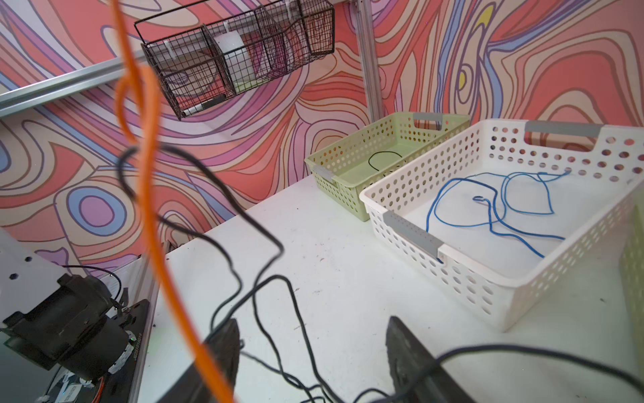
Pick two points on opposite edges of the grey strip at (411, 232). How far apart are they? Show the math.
Real size ≈ 7.5 cm
Edges: (383, 215), (437, 249)
Size in the image = √((437 - 383)² + (249 - 215)²) = 64 px
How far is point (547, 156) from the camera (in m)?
0.351
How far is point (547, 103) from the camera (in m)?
0.391
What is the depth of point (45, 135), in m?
0.456
